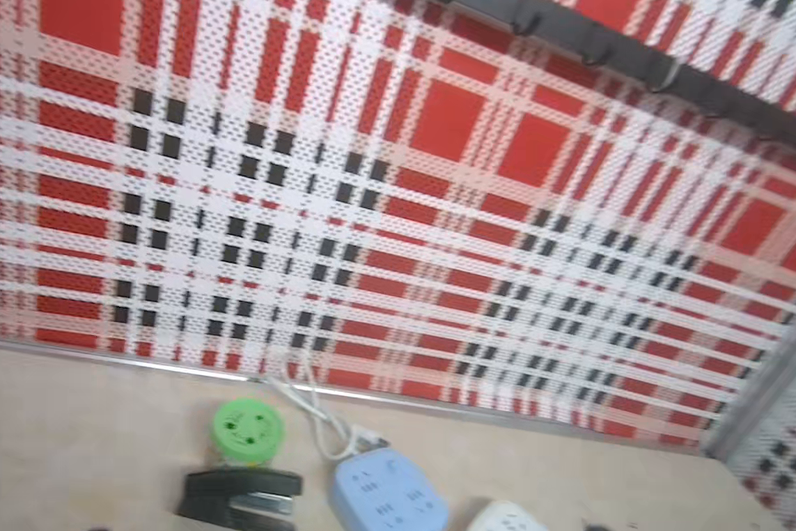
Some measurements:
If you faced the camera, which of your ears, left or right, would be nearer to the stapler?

right

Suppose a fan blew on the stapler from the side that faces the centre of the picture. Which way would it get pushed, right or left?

left

